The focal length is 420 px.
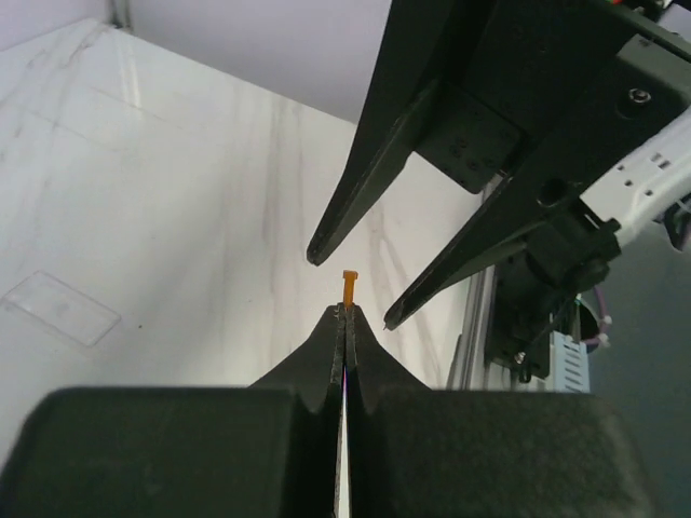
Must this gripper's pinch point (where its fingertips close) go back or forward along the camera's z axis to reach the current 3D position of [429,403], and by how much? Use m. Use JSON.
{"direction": "back", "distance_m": 0.117}

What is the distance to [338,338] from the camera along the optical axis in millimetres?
112

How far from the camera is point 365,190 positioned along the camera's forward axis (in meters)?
0.168

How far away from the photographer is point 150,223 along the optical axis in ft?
1.495

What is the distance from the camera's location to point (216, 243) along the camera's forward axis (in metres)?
0.460

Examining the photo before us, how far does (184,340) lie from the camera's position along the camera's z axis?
15.01 inches

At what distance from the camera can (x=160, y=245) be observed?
0.441m

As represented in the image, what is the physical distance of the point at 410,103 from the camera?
0.497ft

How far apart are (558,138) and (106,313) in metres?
0.388

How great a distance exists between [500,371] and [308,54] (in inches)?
21.68

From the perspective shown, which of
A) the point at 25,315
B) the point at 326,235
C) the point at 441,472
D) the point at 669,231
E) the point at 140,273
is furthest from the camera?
the point at 669,231

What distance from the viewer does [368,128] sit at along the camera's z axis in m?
0.158

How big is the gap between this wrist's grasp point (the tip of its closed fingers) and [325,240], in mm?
38

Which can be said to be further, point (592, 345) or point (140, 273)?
point (592, 345)

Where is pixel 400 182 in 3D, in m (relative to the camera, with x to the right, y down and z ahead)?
(0.077, -0.111, 0.600)

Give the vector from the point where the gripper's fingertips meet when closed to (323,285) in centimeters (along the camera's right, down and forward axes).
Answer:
(-1.8, 0.8, 30.7)

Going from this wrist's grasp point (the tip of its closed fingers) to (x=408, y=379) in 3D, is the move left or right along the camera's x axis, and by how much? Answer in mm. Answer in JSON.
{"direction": "right", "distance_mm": 19}

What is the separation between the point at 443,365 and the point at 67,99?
580 millimetres

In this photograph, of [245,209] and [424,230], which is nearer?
[245,209]

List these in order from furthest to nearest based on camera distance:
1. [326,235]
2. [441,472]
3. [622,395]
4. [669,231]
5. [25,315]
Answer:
[669,231], [622,395], [25,315], [326,235], [441,472]

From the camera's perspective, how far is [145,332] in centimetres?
37.8

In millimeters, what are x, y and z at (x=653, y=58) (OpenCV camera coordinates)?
(82, -54, 111)

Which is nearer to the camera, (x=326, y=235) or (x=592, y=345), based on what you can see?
(x=326, y=235)

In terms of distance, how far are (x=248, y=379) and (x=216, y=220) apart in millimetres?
195

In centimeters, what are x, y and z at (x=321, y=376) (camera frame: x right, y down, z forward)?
(-0.5, 2.3, 8.6)

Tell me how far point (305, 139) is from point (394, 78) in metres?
0.486

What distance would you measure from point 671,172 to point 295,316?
1.186 feet
